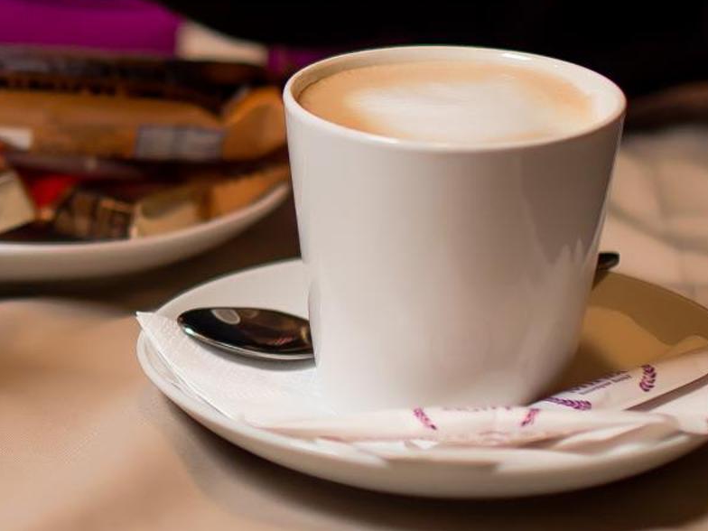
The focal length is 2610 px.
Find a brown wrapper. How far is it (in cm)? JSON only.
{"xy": [60, 103], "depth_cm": 78.7}
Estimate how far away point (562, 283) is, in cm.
63.2
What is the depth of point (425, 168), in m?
0.610
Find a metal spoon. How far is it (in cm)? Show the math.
Position in the image: (279, 329)
Edge pixels: (185, 332), (615, 267)
Span in the image = sqrt((615 - 185)^2 + (332 - 267)^2) = 435 px
Real span: about 11.3 cm
Depth = focal length * real span / span in the image = 2610 * 11.3 / 435 = 67.8 cm
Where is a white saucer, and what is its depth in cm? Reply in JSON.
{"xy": [449, 466], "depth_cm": 60.7}
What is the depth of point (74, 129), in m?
0.783
